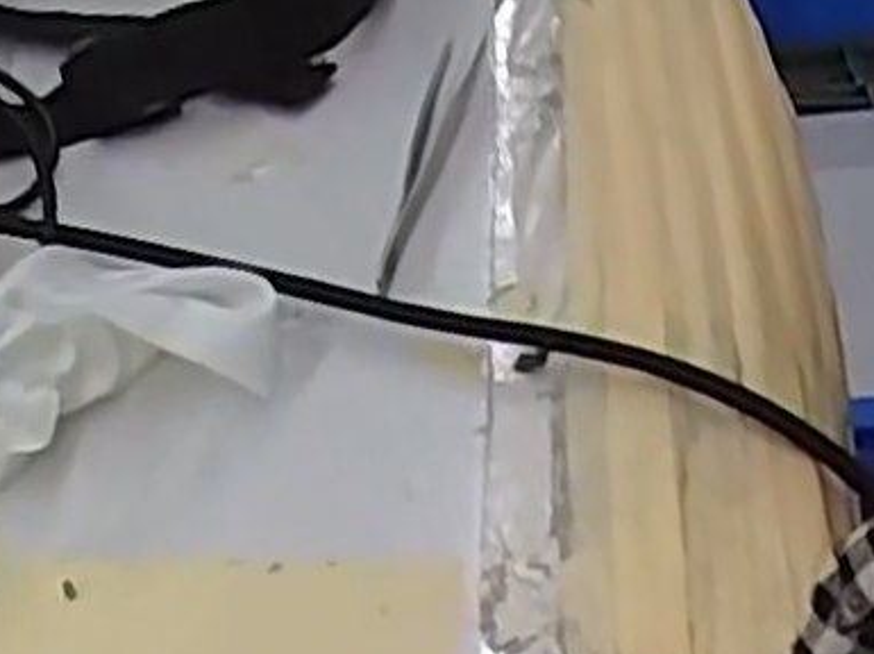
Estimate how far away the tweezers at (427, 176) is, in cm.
45.1
